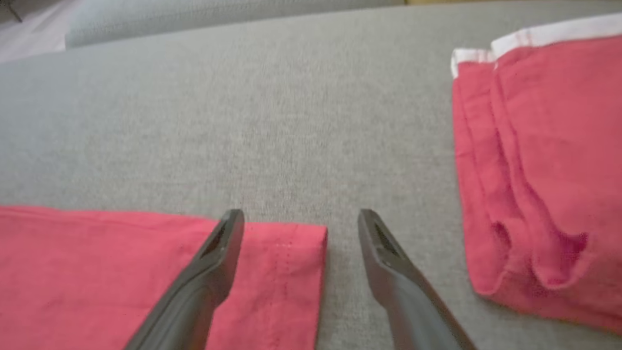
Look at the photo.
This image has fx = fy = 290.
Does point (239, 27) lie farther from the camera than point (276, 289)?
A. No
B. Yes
B
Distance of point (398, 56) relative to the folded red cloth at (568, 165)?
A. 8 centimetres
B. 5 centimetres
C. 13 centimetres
C
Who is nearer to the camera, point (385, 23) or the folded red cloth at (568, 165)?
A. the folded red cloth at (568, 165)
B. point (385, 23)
A
